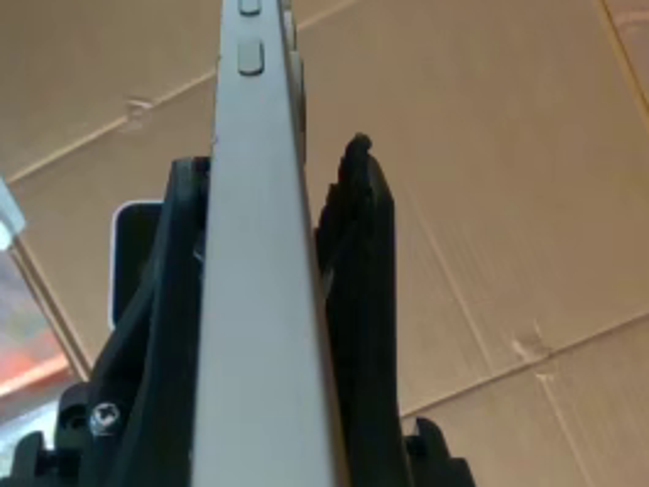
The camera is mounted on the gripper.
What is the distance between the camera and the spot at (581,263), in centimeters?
75.8 cm

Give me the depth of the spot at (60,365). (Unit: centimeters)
77.5 cm

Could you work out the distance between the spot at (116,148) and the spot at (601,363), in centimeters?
50.2 cm

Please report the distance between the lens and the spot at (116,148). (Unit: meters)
0.738 m

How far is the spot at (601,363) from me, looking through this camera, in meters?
0.776 m

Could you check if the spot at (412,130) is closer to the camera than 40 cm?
No

